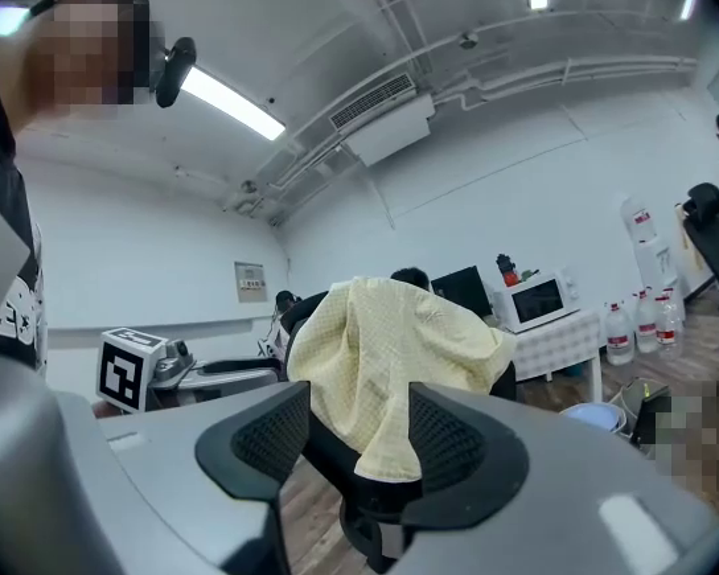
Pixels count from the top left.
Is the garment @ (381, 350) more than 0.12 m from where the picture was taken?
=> Yes
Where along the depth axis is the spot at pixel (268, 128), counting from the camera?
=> 1.40 m
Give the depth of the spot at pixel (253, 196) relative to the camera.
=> 2.44 m
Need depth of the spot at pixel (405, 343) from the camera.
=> 0.23 m
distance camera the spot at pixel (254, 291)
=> 2.52 m
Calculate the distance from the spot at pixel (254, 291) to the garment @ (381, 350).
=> 2.72 m
